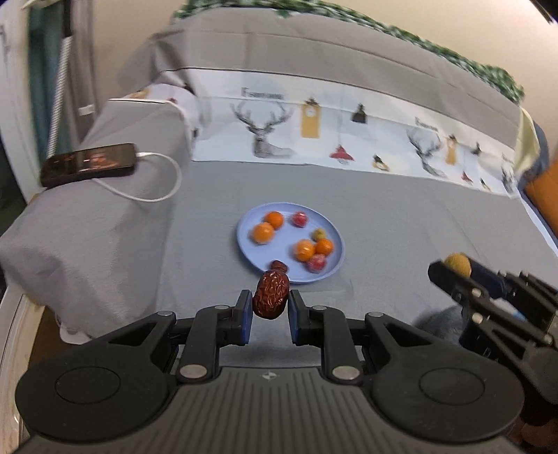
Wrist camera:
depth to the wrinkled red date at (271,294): 0.131 m
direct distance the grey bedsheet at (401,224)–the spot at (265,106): 0.508 m
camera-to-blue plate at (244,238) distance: 0.471 m
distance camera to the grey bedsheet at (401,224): 0.584 m
